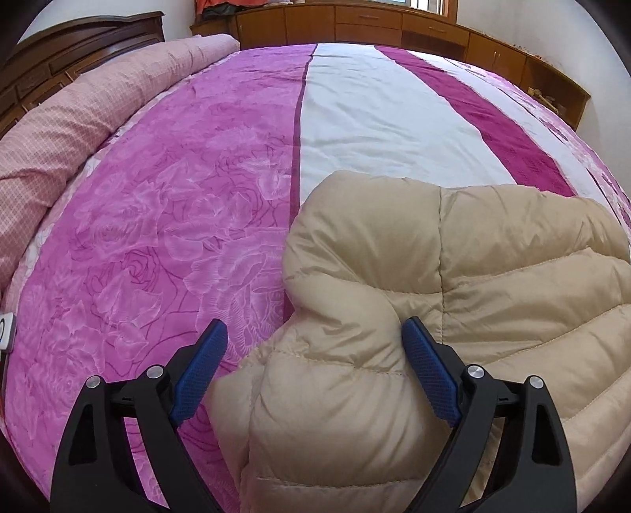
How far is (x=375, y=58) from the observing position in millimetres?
597

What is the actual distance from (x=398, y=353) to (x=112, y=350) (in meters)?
0.202

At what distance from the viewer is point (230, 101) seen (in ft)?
1.214

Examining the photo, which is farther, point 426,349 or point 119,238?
point 119,238

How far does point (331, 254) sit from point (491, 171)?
26.7 centimetres

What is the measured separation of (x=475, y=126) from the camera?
0.977 feet

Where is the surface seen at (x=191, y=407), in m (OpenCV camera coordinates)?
(-0.042, 0.051, 0.065)

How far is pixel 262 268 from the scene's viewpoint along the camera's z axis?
0.574 feet

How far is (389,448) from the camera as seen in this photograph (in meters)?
0.067

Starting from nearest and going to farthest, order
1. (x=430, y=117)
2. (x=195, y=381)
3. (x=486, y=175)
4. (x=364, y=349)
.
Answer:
(x=195, y=381) → (x=364, y=349) → (x=486, y=175) → (x=430, y=117)

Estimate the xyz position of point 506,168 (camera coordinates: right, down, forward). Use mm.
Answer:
(266, -124, 240)

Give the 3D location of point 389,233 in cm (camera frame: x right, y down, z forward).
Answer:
(3.7, -1.2, 11.5)

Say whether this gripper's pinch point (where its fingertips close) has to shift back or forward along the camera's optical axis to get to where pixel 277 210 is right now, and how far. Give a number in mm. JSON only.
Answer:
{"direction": "forward", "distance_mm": 76}

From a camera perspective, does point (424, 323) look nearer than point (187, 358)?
No

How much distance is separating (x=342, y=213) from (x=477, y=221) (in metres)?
0.075

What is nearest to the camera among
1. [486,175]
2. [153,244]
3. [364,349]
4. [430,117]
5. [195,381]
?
[195,381]

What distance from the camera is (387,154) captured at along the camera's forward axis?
0.808ft

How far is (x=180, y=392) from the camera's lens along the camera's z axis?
0.201 ft

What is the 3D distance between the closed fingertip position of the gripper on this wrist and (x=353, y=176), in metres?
0.085

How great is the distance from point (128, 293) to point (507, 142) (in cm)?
55.1

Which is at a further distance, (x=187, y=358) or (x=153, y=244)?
(x=153, y=244)

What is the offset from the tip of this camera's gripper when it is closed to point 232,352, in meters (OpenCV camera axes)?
(-0.051, 0.024, 0.008)

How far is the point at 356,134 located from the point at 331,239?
21.4 centimetres

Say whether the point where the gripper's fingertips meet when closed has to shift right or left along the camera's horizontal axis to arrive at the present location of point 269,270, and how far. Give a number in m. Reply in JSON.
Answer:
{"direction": "left", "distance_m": 0.032}

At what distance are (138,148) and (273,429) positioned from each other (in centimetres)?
45.0

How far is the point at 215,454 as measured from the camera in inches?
3.87

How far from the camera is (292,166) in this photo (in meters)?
0.240
